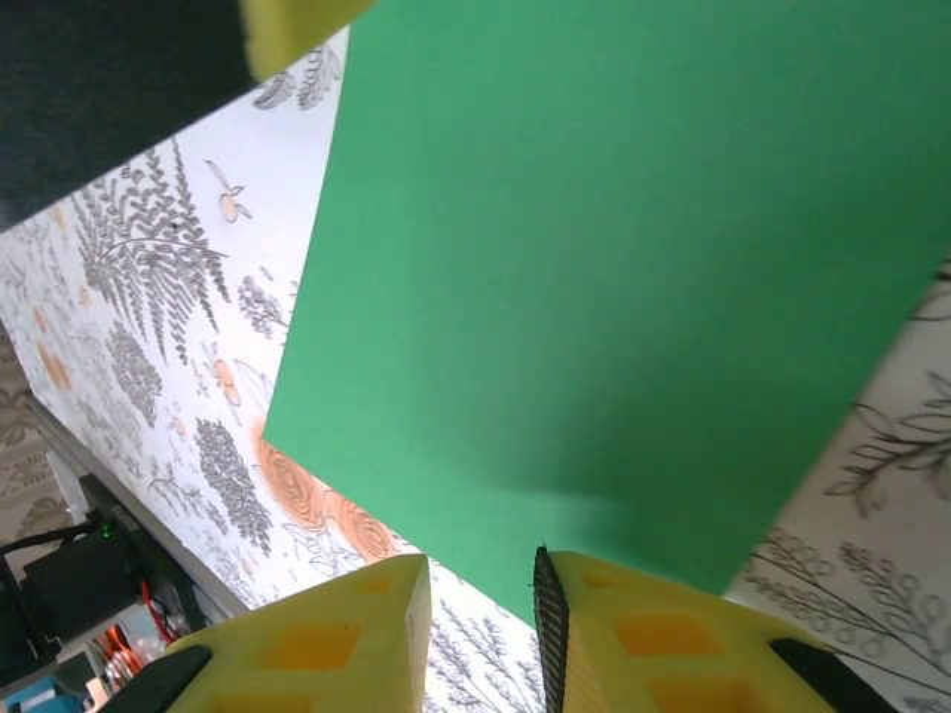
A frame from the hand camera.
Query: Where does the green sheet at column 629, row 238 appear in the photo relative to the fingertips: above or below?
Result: above
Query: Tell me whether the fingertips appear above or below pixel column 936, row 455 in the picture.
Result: below
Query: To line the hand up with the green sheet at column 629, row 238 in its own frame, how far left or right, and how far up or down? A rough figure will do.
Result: 2cm right, 5cm up
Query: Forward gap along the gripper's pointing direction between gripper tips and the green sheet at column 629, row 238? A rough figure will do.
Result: 1cm
